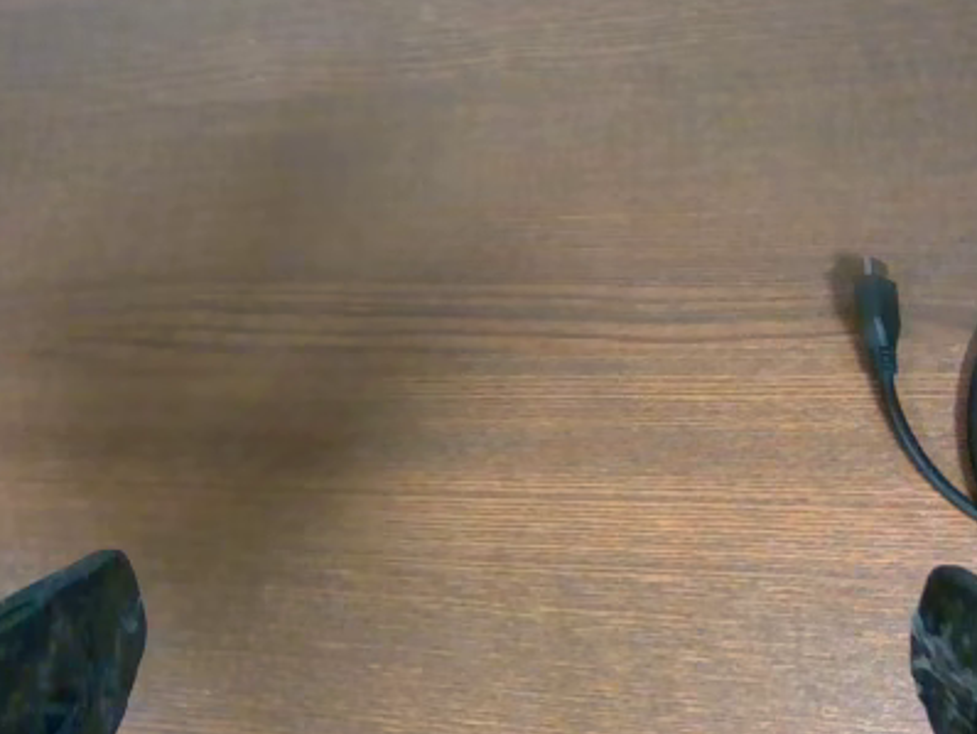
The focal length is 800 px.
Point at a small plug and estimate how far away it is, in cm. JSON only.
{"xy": [875, 288], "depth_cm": 34.3}
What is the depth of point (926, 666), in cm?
9.2
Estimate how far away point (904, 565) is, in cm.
30.5
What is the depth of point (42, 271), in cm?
44.5
